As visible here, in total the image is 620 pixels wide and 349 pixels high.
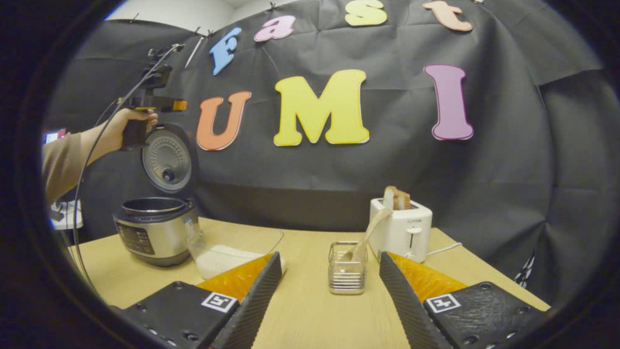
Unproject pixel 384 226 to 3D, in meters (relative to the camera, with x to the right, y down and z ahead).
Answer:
(0.169, 0.134, 0.424)

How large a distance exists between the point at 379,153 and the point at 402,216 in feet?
0.922

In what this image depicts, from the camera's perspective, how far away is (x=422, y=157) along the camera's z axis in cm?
56.4

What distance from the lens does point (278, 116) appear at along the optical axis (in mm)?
739

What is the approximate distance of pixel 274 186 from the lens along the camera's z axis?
29.10 inches

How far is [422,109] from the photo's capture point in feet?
1.779

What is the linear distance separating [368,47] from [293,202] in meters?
0.731

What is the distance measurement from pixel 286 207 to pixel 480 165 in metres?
0.708

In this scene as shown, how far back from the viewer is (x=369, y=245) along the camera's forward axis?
558 millimetres

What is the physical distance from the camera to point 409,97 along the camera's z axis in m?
0.560

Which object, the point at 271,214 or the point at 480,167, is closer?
the point at 480,167

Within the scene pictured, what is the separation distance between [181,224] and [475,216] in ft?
2.933

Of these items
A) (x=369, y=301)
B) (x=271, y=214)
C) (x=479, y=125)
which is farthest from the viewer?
(x=271, y=214)

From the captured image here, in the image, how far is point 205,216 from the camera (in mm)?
889

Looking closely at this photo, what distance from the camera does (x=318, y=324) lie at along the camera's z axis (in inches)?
9.27

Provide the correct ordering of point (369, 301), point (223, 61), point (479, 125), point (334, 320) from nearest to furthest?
point (334, 320) → point (369, 301) → point (479, 125) → point (223, 61)

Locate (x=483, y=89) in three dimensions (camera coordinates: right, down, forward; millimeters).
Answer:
(579, -344, 438)

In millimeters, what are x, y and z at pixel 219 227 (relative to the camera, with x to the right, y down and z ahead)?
(-376, 238, 743)

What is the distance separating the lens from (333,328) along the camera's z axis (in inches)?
8.79

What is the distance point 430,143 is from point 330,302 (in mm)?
571

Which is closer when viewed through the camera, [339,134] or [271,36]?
[339,134]

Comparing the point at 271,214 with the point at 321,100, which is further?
the point at 271,214

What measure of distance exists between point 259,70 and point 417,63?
650 mm
